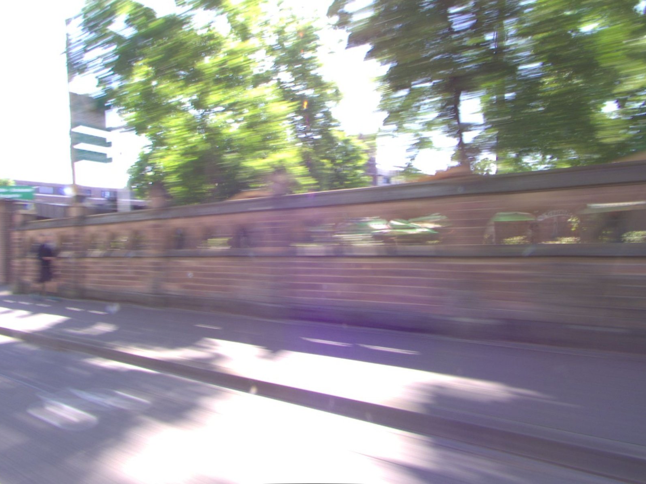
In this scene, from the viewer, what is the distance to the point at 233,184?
38.7ft

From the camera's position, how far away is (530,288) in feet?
17.5

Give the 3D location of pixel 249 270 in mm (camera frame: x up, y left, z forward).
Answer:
(-539, 1462, 7817)

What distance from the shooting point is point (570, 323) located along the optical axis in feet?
16.8

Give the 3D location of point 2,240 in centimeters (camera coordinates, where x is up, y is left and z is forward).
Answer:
(7, 1319, 1595)

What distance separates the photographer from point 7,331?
758 cm

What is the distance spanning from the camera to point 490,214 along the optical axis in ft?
18.6

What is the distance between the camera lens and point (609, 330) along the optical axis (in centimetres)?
493

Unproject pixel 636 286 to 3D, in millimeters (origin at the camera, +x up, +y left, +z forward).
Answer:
(-515, -3735, 4818)

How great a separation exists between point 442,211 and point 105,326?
21.1ft

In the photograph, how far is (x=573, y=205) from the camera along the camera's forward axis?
5.18 metres

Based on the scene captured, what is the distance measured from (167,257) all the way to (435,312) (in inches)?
242

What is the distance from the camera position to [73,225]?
10.9 meters

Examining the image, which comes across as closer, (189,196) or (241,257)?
(241,257)

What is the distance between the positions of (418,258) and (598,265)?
223 cm

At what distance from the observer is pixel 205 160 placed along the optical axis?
11664 mm

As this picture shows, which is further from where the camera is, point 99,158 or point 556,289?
point 99,158

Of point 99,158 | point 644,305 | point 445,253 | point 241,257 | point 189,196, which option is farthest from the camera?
point 189,196

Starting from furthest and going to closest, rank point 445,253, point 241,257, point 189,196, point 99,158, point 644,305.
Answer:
1. point 189,196
2. point 99,158
3. point 241,257
4. point 445,253
5. point 644,305

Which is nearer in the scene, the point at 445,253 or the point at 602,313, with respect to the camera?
the point at 602,313

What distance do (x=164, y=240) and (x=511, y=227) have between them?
7.27m

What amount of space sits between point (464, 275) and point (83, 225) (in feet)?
33.3

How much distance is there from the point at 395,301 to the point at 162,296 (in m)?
5.62
